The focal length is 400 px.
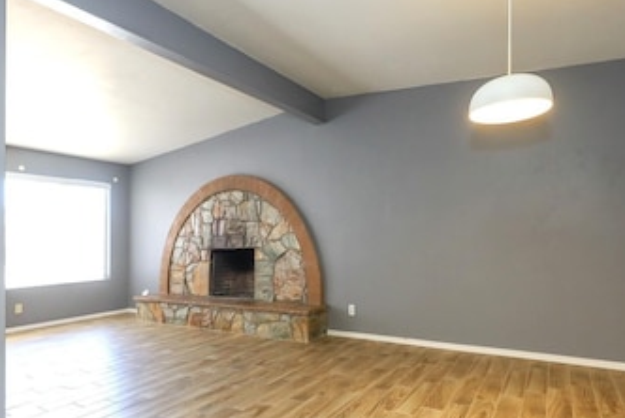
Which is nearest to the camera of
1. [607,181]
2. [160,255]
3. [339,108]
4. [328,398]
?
[328,398]

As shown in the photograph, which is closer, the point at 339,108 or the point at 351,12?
the point at 351,12

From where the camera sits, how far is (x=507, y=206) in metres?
3.76

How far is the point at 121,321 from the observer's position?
5.82 m

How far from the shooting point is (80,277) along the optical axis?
6.08 m

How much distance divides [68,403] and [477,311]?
11.6ft

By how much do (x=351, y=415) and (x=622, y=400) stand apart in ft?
6.47

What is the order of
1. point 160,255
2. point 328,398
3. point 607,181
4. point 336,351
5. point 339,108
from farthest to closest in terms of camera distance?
point 160,255 → point 339,108 → point 336,351 → point 607,181 → point 328,398

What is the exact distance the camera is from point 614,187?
130 inches

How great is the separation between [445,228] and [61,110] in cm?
417

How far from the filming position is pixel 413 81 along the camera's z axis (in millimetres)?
4250

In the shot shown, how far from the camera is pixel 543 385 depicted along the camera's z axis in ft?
9.44

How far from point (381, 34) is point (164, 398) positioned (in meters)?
3.25

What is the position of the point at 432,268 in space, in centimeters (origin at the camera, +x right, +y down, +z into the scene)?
(130, 65, 410)

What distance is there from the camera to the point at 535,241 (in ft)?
11.8

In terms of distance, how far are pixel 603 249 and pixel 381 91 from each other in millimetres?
2759

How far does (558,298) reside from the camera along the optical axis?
11.3ft

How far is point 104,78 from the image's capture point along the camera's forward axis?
3960mm

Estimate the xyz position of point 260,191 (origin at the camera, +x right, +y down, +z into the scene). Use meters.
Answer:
(-0.61, -0.19, 5.24)

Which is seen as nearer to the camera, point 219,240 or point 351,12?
point 351,12

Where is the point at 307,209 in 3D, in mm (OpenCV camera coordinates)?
(-12, 48, 4977)

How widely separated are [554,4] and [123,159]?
588 centimetres

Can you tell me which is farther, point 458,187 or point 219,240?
point 219,240
